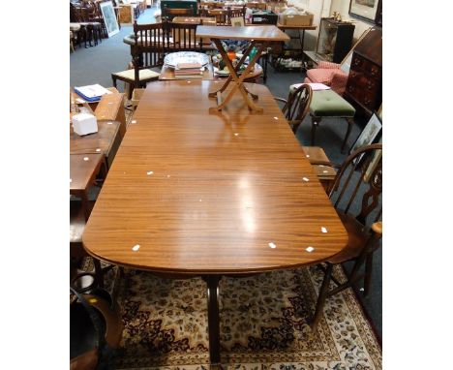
The real-world distance between the polished table top at (211, 189) and the folding wooden stand at (256, 42) is approximately 1.18 metres.
The range from the camera to the framed picture leaning on wall at (368, 134) is 3.79 metres.
The estimated depth of the polished table top at (211, 189) from the camera is 2.22 metres.
